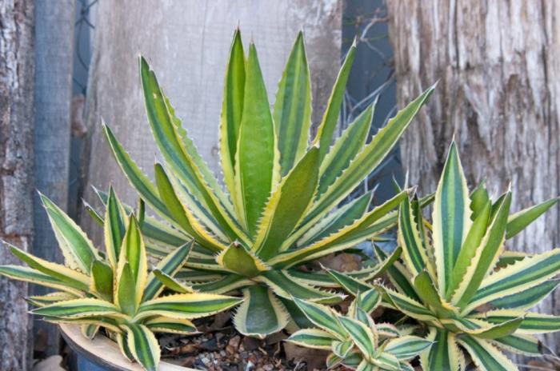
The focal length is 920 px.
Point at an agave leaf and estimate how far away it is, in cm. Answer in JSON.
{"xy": [256, 146], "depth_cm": 108.7}
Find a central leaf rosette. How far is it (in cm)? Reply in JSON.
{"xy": [266, 187], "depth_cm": 110.1}
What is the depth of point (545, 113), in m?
1.389
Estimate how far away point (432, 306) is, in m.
1.066
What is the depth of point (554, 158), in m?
1.393
